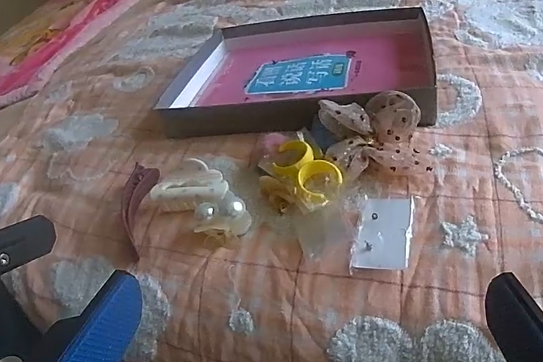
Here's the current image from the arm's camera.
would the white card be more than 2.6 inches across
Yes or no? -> no
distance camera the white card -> That's 11.9 inches.
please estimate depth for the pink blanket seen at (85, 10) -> I'd say 39.5 inches.
